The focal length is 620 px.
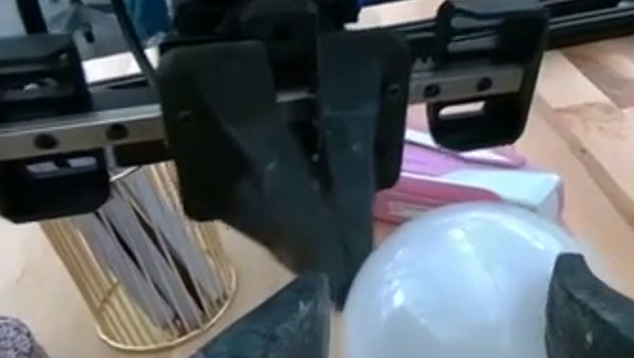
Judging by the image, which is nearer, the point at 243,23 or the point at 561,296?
the point at 561,296

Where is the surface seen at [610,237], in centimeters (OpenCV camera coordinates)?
(14.0, 2.8, 28.3)

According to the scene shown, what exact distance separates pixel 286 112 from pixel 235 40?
0.023 m

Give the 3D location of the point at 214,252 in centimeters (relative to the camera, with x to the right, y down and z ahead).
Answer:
(-4.9, 3.6, 30.7)

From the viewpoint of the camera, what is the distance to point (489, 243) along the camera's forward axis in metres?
0.115

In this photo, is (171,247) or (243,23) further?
(171,247)

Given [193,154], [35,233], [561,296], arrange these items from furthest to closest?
[35,233]
[193,154]
[561,296]

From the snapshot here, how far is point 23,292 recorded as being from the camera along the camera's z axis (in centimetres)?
33.5

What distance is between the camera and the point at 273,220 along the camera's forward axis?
0.476ft

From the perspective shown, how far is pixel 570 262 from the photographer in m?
0.103

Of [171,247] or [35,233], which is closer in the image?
[171,247]

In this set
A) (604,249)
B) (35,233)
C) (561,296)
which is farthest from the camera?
(35,233)

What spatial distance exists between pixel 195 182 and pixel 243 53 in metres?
0.036

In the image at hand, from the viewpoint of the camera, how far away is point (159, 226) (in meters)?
0.297

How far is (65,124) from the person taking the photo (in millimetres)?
179

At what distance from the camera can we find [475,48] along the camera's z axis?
0.613 ft

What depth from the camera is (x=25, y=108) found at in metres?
0.177

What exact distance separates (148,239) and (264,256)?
58 millimetres

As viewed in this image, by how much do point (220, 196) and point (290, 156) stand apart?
0.025 meters

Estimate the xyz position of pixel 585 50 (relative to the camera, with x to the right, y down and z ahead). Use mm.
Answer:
(192, -92, 430)

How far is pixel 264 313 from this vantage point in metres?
0.088

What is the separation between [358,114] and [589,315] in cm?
8.0
